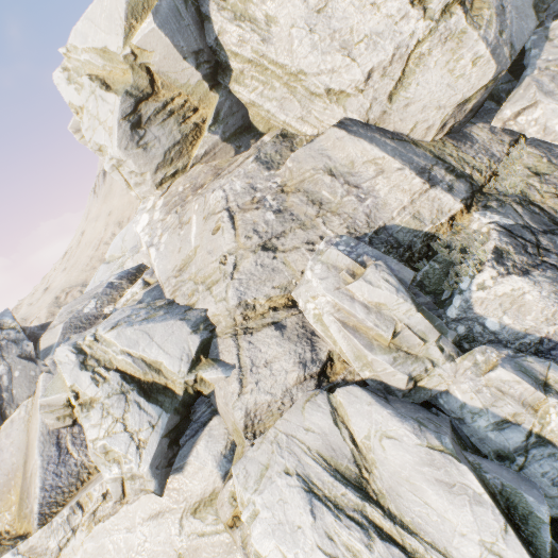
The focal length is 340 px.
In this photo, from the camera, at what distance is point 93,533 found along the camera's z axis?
8455mm

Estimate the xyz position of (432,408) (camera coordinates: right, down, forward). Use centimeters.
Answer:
(341, 290, 778)

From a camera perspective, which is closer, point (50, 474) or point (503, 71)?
point (50, 474)

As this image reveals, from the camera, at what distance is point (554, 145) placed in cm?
1104

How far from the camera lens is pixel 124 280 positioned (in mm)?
14160

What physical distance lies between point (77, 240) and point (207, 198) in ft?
157

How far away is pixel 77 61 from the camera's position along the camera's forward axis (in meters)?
16.0

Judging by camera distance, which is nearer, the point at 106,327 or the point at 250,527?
the point at 250,527

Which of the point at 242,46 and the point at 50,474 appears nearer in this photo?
the point at 50,474

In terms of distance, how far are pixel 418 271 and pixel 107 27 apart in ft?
50.7

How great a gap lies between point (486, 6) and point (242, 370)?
13.0 m

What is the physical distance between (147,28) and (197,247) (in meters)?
8.09

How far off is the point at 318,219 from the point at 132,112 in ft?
31.5

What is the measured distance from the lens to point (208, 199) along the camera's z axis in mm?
13007

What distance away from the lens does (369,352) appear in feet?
25.5

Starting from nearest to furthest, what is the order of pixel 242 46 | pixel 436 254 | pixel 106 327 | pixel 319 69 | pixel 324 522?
pixel 324 522 → pixel 436 254 → pixel 106 327 → pixel 319 69 → pixel 242 46

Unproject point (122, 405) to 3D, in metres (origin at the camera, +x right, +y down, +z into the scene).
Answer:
(-4.27, 3.44, 9.13)

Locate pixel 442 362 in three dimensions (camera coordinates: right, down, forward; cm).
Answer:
(353, 182, 752)

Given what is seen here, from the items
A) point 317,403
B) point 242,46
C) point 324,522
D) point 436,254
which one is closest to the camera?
point 324,522

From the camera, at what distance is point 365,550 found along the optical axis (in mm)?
5718

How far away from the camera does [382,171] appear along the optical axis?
10.7 m

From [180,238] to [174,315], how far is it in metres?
3.79

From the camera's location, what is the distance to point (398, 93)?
11.6 metres
